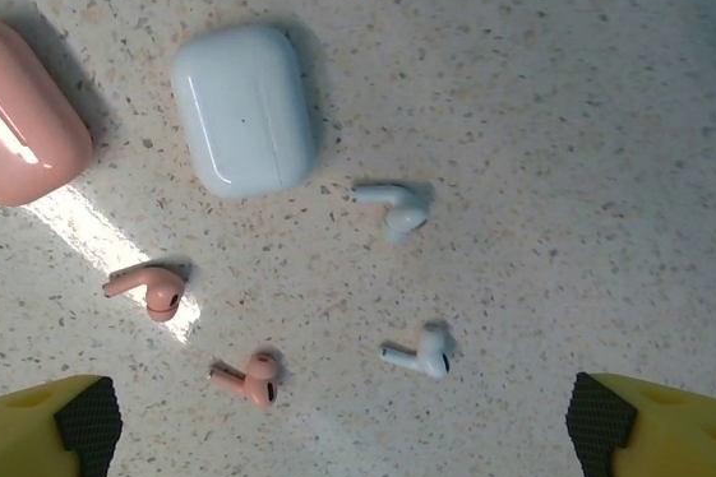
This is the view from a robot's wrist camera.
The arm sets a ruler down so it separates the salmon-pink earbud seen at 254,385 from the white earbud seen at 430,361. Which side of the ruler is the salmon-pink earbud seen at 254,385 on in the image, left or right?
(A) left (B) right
A
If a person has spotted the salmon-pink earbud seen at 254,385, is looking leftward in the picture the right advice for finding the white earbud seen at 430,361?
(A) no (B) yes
A
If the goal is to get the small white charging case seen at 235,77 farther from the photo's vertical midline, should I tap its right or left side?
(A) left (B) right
B
